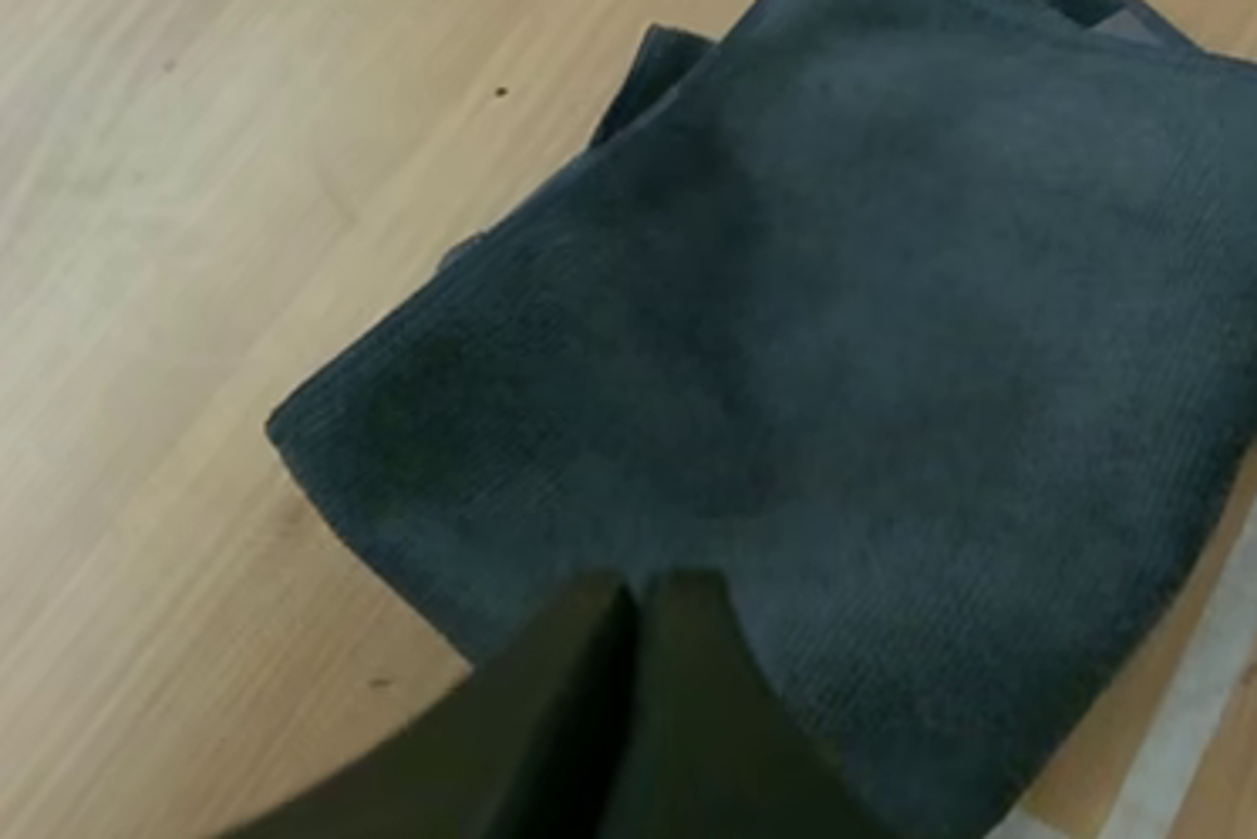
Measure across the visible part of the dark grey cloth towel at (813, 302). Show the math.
Actual size ~ 15.8 cm
Edge pixels: (593, 148), (1189, 565)
Size in the image = sqrt((1189 - 593)**2 + (565 - 148)**2) = 727 px
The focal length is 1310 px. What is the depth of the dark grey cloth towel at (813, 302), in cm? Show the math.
Depth = focal length * actual size / size in the image = 1310 * 15.8 / 727 = 28.5 cm
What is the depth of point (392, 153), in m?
0.371
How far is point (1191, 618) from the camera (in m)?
0.283
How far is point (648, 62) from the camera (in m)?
0.338
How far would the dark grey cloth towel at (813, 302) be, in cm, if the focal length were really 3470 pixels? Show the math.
Depth = focal length * actual size / size in the image = 3470 * 15.8 / 727 = 75.4 cm
